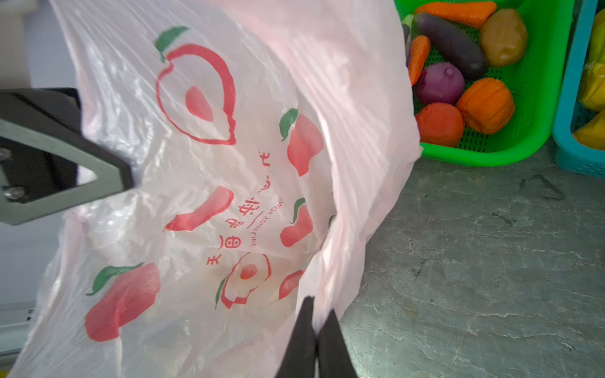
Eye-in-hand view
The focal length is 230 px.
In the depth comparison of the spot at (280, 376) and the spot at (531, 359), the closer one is the spot at (280, 376).
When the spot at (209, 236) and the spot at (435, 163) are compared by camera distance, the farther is the spot at (435, 163).
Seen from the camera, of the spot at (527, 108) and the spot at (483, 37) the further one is the spot at (483, 37).
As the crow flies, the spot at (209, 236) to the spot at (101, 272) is 7 cm.
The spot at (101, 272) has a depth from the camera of 16 cm.
